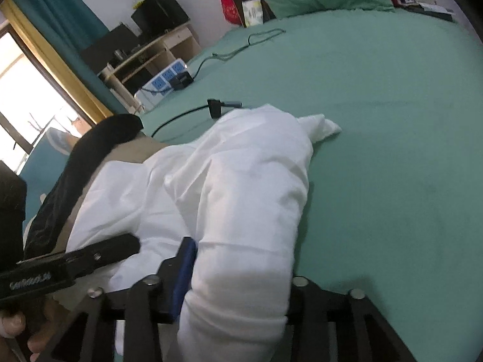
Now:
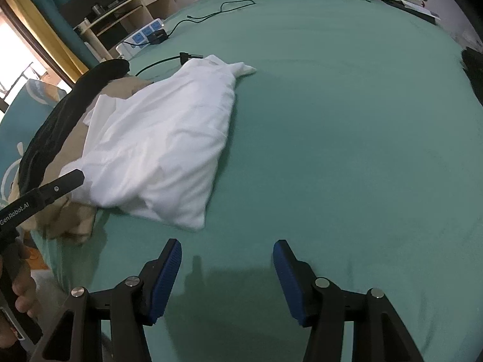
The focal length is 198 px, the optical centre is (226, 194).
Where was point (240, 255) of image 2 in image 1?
out of view
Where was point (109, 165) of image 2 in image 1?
hidden
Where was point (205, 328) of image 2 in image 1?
out of view
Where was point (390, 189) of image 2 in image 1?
out of view
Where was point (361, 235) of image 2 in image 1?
out of view
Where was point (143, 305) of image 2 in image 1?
on the gripper
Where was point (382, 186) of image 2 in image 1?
out of view
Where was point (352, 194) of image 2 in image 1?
out of view
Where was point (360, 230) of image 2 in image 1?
out of view
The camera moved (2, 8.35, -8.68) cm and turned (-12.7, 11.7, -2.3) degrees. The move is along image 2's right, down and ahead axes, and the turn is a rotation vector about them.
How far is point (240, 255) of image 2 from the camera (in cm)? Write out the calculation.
Match in image 1: out of view, so can't triangulate
Estimated depth ≈ 15.3 cm
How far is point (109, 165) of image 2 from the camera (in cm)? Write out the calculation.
Match in image 1: hidden, so can't triangulate
Estimated depth ≈ 18.7 cm
